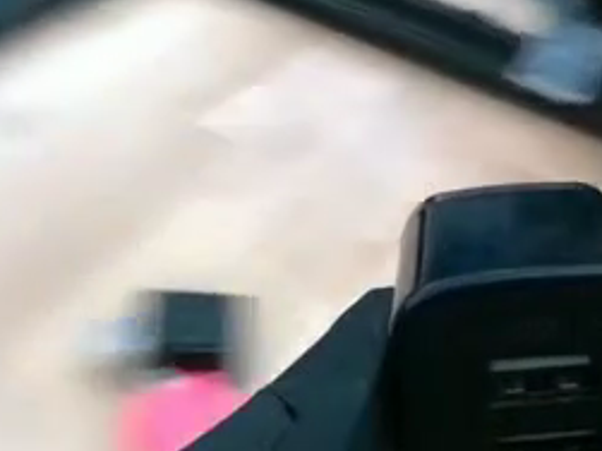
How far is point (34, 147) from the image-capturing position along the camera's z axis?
42.8cm

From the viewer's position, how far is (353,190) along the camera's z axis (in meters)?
0.434

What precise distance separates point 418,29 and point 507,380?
1.622ft

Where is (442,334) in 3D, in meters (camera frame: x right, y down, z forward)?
(0.015, 0.011, 0.079)

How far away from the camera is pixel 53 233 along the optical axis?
38.5cm

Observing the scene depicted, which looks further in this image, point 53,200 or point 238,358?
point 53,200

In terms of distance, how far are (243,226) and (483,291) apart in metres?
0.329

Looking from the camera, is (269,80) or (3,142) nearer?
(3,142)

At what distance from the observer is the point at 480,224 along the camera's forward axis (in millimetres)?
93

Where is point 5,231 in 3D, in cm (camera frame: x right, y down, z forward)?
(-13.0, 0.2, 38.3)

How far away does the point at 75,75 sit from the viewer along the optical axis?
47.6 centimetres

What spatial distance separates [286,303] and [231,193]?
0.078m

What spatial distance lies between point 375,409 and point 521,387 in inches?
0.62

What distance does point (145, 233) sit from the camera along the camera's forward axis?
15.47 inches

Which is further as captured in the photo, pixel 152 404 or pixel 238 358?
pixel 238 358

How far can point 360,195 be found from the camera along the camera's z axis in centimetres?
43.2

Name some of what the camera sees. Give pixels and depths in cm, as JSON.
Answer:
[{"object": "black charger", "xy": [545, 363], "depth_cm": 7.9}]

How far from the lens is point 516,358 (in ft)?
0.259
